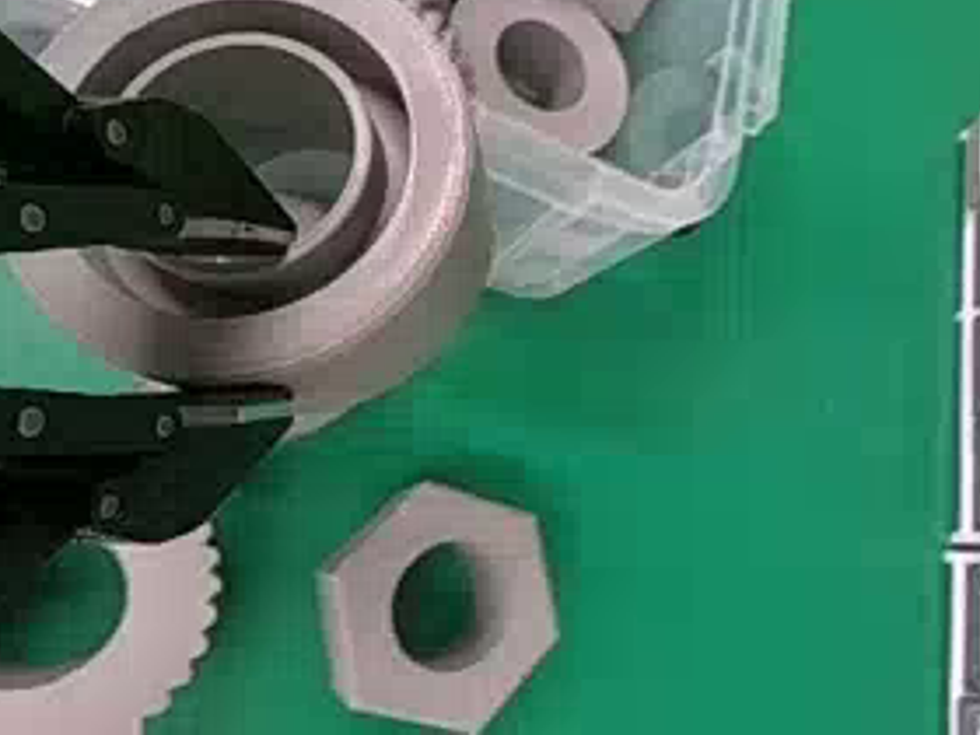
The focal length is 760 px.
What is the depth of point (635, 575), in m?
0.391
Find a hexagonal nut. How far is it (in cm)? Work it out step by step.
Location: (449, 691)
Endpoints: (328, 627), (549, 590)
Span in pixels = √((549 − 328)² + (627 − 590)²) = 224 px
Actual span ≈ 8.8 cm
Depth = focal length × actual span ÷ span in pixels = 760 × 8.8 ÷ 224 = 29.9 cm
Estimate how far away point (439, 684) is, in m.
0.288
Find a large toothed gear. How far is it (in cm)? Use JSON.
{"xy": [92, 698], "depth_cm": 24.0}
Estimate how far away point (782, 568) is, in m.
0.434
